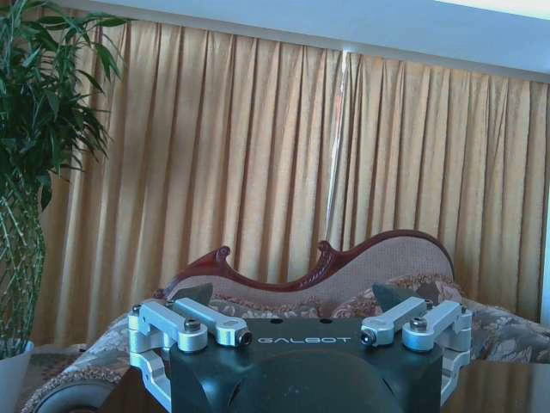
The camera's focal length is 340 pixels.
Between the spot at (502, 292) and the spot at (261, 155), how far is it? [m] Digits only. 2.17
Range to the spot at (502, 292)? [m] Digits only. 2.66
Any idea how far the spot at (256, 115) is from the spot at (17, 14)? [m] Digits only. 1.39
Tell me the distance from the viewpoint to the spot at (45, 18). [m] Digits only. 1.69
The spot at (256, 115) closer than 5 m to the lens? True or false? True.
